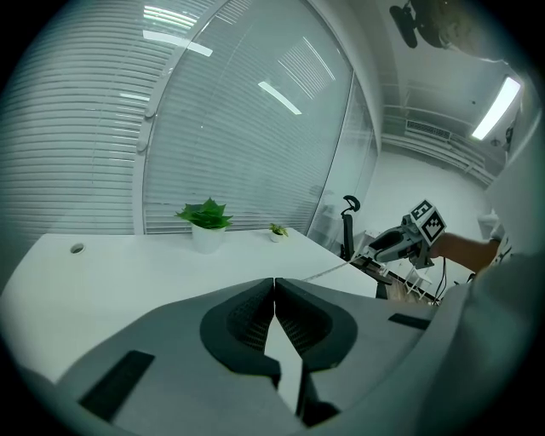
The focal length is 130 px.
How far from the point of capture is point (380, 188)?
7.813 feet

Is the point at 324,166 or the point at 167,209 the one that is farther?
the point at 324,166

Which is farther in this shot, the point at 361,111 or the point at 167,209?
the point at 361,111

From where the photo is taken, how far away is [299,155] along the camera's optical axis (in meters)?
0.703

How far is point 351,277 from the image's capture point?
0.492 metres

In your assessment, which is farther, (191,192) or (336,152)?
(336,152)

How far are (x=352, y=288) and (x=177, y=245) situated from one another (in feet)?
2.132

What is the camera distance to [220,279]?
0.304 meters

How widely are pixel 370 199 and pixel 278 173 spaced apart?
9.495ft

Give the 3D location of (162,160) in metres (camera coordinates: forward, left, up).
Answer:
(0.310, 0.349, 0.181)

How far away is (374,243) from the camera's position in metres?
0.309

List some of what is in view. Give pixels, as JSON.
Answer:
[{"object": "tape", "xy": [323, 273]}]

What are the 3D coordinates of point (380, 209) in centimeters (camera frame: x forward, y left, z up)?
(240.4, -240.3, 19.5)

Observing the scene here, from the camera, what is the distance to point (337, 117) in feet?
2.628

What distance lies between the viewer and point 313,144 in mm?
748

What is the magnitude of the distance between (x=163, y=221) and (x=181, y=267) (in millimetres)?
214

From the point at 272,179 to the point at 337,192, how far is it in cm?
95.1

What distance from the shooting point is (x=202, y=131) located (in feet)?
1.171
